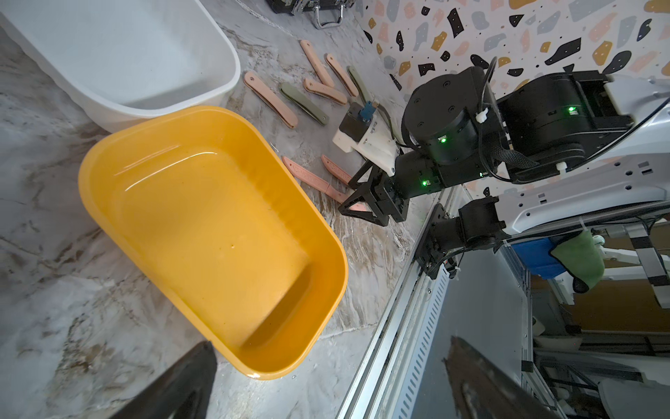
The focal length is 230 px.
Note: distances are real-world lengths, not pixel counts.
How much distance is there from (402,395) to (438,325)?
0.524ft

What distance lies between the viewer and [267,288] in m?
0.28

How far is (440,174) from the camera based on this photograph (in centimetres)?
28.1

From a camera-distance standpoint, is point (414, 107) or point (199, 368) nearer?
point (199, 368)

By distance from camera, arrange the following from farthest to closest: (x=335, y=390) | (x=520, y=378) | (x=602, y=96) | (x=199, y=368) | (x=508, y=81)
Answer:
(x=520, y=378) > (x=508, y=81) > (x=335, y=390) > (x=602, y=96) > (x=199, y=368)

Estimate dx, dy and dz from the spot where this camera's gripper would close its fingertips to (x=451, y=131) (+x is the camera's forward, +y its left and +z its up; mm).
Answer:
(114, -107, 123)

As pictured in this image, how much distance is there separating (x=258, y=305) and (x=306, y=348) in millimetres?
77

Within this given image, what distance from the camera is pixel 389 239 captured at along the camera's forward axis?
18.02 inches

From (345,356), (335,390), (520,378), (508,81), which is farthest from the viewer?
(520,378)

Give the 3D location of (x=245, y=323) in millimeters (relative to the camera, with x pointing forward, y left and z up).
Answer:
(258, 94, -108)

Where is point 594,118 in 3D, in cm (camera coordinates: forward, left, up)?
(20.5, -23.0, 8.2)

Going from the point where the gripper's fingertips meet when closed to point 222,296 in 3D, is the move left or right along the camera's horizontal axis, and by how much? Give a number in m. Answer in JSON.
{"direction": "left", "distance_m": 0.116}

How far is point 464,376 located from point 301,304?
235mm

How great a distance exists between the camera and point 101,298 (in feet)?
0.66

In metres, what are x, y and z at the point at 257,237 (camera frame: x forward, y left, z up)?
(0.291, 0.092, -0.023)

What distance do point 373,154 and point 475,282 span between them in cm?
52.5

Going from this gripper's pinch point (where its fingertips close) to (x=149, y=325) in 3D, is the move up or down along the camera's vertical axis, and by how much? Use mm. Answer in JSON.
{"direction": "down", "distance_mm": 41}

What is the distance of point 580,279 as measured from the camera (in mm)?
801

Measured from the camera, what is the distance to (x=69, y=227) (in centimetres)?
20.1

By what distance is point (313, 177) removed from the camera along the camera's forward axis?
0.38 meters

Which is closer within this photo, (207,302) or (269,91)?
(207,302)

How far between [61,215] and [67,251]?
0.099 ft

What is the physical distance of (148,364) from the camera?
0.21 meters

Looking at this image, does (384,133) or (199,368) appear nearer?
(199,368)

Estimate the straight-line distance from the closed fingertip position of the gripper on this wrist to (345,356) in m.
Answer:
0.27

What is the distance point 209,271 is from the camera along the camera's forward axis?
0.820 feet

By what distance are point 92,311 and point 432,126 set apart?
329 mm
